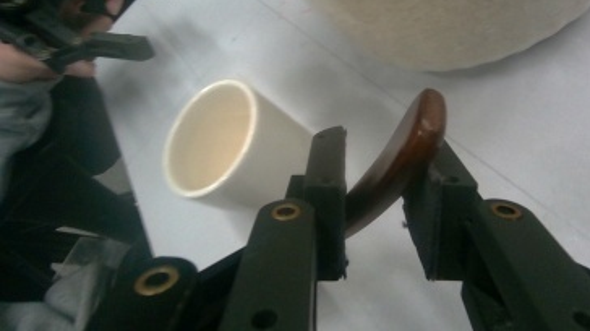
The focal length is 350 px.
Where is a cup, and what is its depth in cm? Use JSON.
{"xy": [239, 172], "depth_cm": 15.8}
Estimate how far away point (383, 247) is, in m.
0.180
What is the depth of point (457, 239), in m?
0.078
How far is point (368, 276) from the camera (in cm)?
17.8
